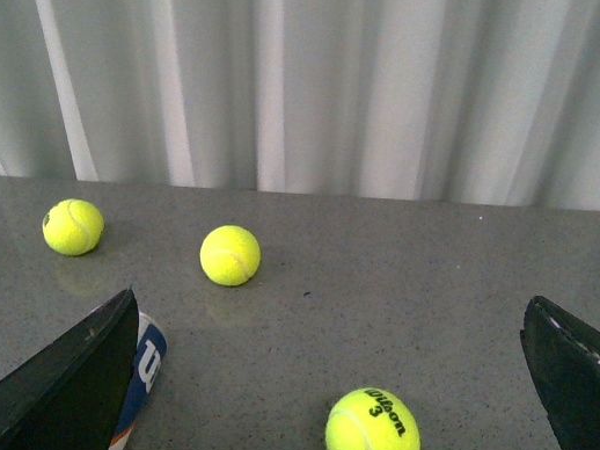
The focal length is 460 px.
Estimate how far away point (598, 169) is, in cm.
67.8
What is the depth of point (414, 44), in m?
0.599
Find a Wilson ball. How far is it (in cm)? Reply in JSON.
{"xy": [374, 432], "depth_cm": 30.3}
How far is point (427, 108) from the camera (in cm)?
63.3
